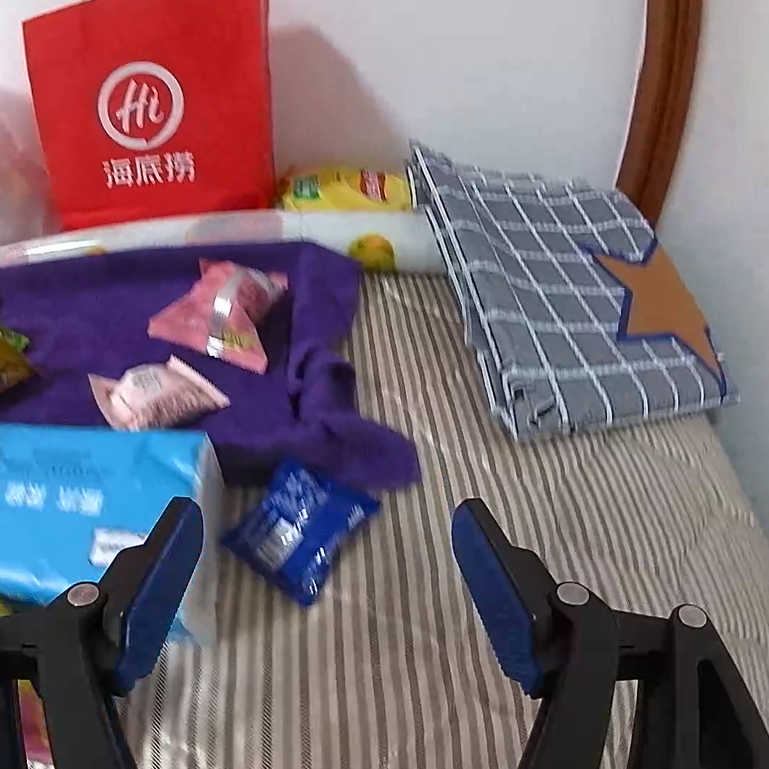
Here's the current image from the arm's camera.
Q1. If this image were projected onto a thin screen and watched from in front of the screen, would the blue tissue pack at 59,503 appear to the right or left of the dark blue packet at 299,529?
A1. left

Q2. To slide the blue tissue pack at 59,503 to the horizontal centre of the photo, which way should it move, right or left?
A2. right

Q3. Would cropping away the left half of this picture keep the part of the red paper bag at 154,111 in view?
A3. no

